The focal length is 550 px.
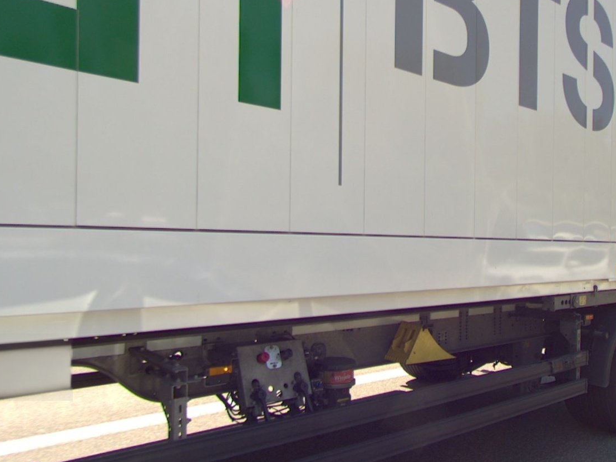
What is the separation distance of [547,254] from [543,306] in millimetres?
958

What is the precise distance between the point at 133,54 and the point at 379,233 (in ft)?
4.19

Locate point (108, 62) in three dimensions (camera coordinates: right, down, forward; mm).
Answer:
(-651, -535, 1921)

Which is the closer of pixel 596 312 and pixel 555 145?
pixel 555 145

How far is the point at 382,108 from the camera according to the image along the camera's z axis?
262 cm

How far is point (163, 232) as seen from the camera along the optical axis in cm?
204

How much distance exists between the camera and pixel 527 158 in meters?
3.33

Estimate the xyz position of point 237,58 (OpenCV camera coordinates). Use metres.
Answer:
(-0.27, -0.64, 2.20)

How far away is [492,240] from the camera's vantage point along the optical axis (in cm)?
310

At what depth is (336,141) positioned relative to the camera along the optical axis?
2.50 meters

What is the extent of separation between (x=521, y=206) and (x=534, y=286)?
1.72 feet

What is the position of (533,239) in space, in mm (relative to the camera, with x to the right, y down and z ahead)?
(1413, 47, 3337)

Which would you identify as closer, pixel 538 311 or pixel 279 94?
pixel 279 94

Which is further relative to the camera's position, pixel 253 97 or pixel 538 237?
pixel 538 237

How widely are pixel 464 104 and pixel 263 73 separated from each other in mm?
1249

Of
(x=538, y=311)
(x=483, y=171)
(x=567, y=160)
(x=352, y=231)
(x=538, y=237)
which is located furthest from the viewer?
(x=538, y=311)

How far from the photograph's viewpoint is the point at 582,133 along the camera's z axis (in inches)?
144

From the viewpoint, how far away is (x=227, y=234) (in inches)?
86.1

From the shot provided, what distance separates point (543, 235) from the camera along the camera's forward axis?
11.2 feet

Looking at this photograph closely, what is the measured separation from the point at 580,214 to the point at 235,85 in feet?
8.68

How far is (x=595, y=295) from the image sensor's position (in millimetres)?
3807

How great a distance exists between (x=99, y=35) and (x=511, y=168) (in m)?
2.32

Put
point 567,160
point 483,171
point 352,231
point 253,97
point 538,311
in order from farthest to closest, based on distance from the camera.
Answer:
point 538,311 → point 567,160 → point 483,171 → point 352,231 → point 253,97
